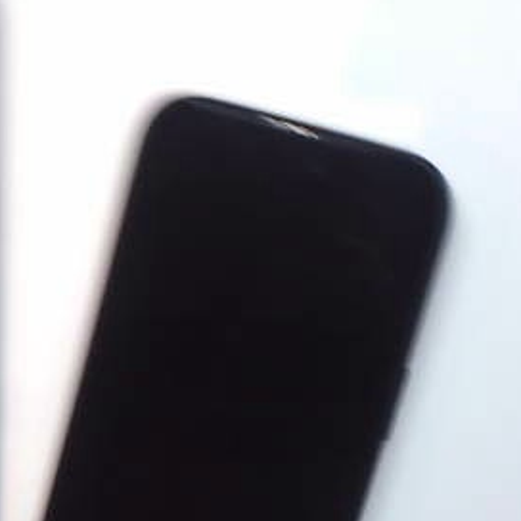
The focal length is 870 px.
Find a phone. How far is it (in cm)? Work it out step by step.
Pixel: (276, 249)
Edges: (79, 394), (371, 474)
Size in the image = √((371 - 79)² + (474 - 394)²) = 303 px
Actual size ≈ 8.0 cm
Depth = focal length · actual size / size in the image = 870 · 8.0 / 303 = 23.0 cm
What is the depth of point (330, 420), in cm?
21.0
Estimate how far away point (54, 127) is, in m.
0.243
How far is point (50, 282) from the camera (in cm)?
24.6
